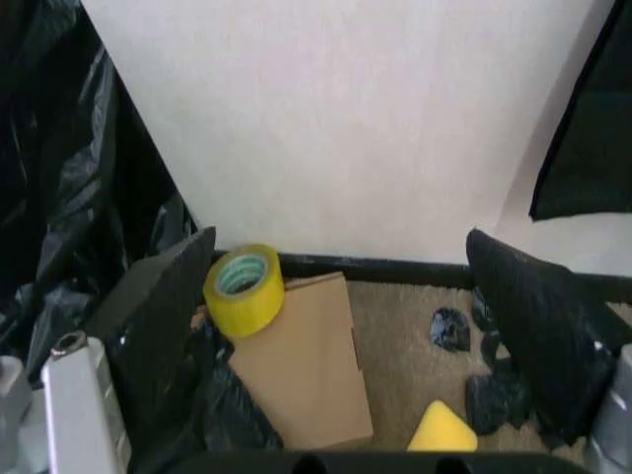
greater camera distance (the yellow tape roll at (244, 281), the yellow sponge at (441, 432)):
yellow tape roll
width of the yellow tape roll at (244, 281) (centimeters):
11.4
the cardboard box at (299, 367) compared to the garbage bag at (563, 336), nearer:
garbage bag
